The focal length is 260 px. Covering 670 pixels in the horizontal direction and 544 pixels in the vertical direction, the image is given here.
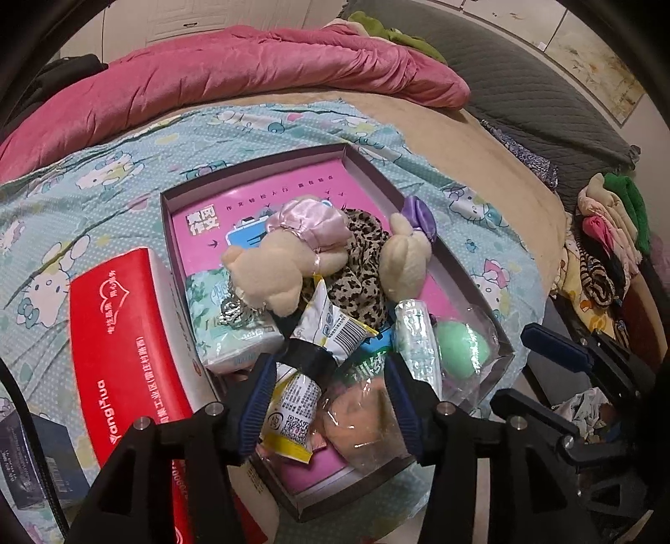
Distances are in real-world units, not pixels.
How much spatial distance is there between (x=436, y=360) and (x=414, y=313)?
0.03 metres

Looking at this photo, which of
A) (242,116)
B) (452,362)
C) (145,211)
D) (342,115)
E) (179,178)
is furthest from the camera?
(342,115)

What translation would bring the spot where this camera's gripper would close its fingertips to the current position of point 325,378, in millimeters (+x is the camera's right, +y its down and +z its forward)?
(-4, 15, 12)

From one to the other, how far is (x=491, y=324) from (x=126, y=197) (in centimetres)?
41.2

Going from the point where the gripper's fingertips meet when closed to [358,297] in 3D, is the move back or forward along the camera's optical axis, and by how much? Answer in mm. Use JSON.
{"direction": "forward", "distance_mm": 55}

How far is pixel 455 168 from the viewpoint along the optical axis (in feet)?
1.47

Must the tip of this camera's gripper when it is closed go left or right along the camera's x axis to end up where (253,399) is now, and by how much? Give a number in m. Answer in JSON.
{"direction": "left", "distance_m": 0.031}

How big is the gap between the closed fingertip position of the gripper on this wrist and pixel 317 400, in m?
0.03

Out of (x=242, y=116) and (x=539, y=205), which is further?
(x=539, y=205)

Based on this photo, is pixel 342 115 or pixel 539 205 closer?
pixel 342 115

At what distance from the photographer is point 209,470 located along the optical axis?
5.2 cm

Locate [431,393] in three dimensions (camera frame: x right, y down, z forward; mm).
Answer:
(37, 38, 86)

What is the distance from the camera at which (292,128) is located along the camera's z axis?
1.097 ft

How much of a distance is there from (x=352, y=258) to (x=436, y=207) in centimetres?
22.3

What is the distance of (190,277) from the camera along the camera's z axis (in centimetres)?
17.2

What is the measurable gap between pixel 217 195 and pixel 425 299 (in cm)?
23.9

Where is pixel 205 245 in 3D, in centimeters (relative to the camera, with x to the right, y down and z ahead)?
(-11.8, -4.4, 21.6)

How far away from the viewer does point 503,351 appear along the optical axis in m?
0.20

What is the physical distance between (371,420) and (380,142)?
43.6 cm

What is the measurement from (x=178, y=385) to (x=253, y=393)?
4.0 cm

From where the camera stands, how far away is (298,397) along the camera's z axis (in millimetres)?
131

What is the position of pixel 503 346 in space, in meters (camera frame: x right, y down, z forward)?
(0.158, 0.050, 0.196)

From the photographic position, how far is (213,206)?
23.5cm

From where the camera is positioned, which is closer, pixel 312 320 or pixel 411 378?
pixel 411 378

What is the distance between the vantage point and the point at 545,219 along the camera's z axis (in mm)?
508

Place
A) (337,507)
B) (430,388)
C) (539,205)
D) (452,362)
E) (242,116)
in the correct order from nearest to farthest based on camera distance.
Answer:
(430,388) < (337,507) < (452,362) < (242,116) < (539,205)

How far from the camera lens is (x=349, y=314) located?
7.19 inches
